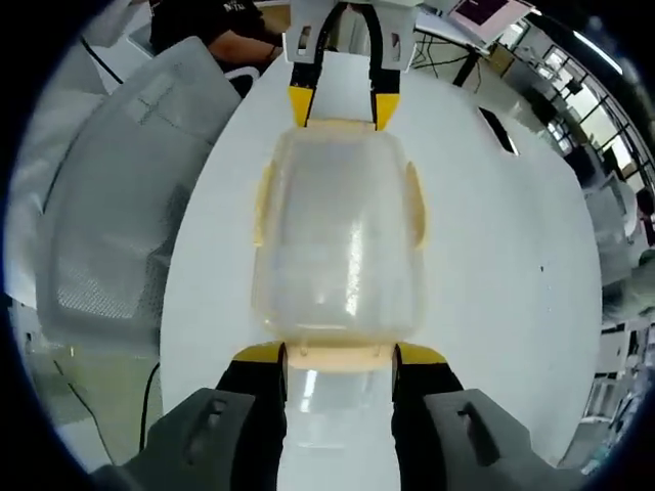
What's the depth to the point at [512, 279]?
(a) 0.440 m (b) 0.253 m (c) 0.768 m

(b) 0.253 m

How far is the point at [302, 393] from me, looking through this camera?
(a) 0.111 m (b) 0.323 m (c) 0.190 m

(c) 0.190 m

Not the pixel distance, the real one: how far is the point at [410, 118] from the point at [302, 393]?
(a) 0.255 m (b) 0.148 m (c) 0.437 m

(c) 0.437 m

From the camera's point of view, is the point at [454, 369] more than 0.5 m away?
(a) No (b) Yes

(a) No

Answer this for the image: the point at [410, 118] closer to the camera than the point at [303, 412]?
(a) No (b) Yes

(a) No

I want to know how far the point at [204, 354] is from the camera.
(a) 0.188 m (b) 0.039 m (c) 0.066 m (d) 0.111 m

(a) 0.188 m

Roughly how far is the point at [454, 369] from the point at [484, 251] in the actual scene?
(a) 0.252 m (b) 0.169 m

(b) 0.169 m

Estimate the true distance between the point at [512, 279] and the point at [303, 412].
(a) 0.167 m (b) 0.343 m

(b) 0.343 m

